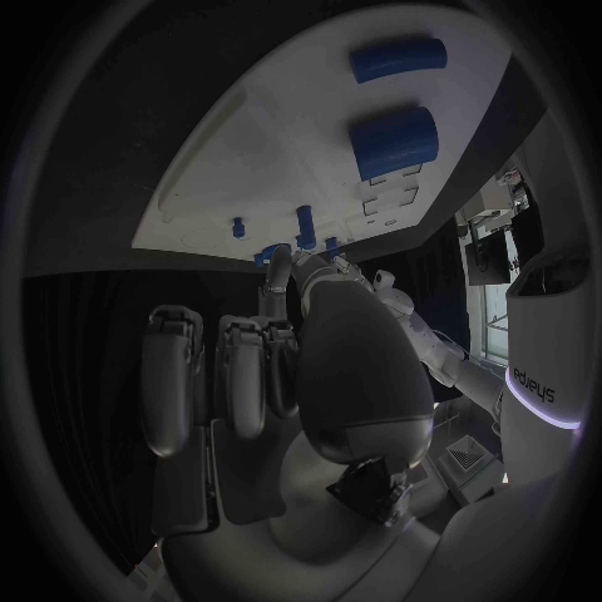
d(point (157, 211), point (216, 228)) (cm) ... 8.1
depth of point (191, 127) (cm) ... 8.1
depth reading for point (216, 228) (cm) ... 20.0
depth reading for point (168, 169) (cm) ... 10.0
